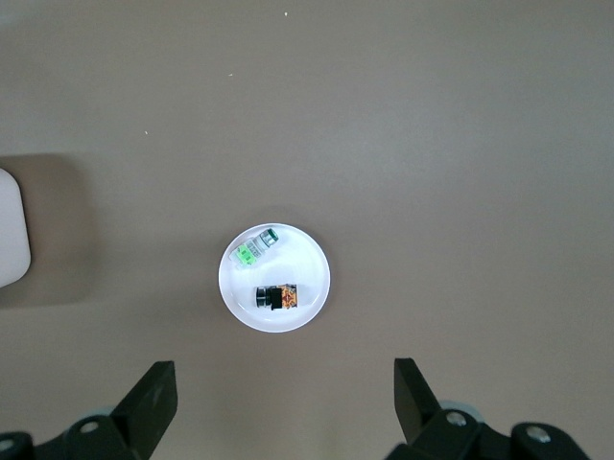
[request] Find the true width of the pink plate located at <312, 264>.
a: 27.2 inches
b: 3.8 inches
c: 14.1 inches
d: 7.3 inches
[reply] d
[request] What is the distance between the camera and the orange switch located at <276, 298>?
a: 12.9 inches
b: 23.9 inches
[reply] b
[request] Depth to the pink plate located at <312, 264>, please.
a: 12.1 inches
b: 24.6 inches
c: 50.2 inches
d: 102.3 inches
[reply] b
[request] please estimate depth for the white box located at <11, 230>
a: 79.2 inches
b: 12.3 inches
c: 22.8 inches
d: 42.5 inches
[reply] c
